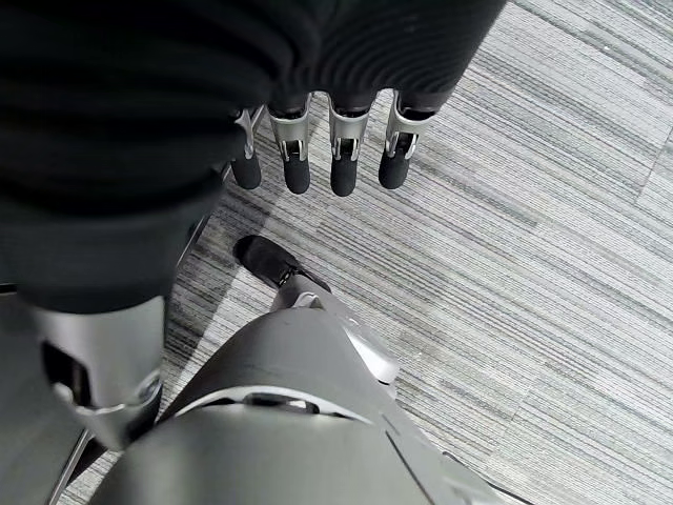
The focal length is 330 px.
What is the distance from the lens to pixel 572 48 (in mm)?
561

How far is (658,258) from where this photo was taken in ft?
1.853

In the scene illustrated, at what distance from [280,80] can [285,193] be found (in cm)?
51.2

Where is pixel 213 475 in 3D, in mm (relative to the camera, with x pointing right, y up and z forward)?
(-22, -42, 67)

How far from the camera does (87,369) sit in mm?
70

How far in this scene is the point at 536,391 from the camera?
1.871ft

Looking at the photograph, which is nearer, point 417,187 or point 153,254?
point 153,254

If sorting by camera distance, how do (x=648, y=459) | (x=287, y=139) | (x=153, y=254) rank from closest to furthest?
(x=153, y=254) < (x=287, y=139) < (x=648, y=459)

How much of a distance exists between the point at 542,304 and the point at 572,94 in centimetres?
36.1

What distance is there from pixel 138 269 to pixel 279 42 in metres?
0.052

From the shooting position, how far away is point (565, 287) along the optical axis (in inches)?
22.39

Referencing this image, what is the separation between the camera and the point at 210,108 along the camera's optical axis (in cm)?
6.2

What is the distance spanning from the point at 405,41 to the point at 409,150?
9.8cm

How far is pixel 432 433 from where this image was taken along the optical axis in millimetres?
572

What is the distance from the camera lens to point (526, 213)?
0.568m

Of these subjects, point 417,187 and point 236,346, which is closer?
point 236,346

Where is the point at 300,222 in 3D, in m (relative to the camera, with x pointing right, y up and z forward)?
(-0.036, 0.081, 0.577)

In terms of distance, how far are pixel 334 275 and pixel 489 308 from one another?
0.889ft

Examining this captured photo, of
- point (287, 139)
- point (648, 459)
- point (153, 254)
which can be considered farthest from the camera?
point (648, 459)

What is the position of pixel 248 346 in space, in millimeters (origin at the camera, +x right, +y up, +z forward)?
(-34, -36, 156)

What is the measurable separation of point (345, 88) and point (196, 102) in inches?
1.81

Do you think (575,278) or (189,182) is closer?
(189,182)

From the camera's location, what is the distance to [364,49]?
0.075 m
